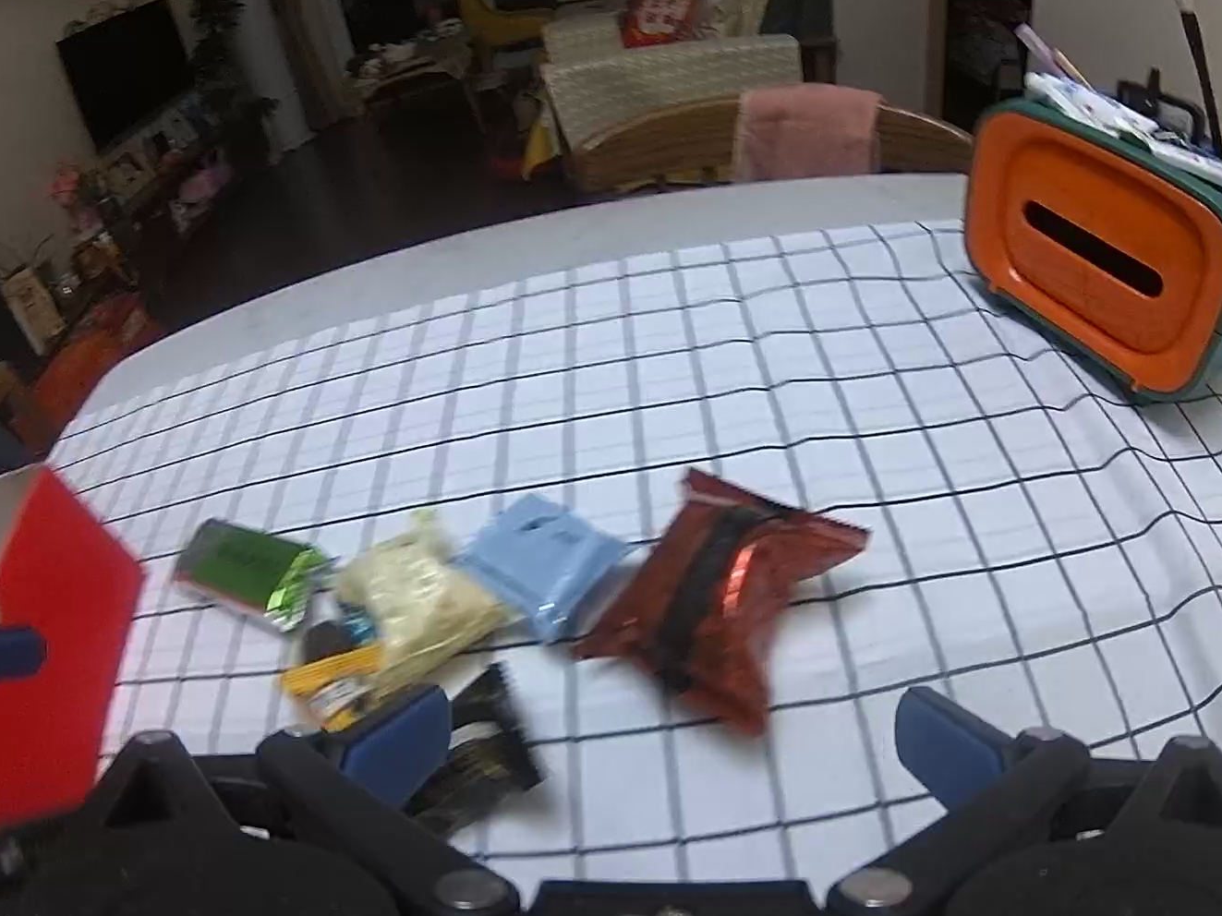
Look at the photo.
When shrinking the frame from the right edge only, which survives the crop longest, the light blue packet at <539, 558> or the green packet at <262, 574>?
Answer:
the green packet
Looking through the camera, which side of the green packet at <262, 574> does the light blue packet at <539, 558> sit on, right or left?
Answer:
right
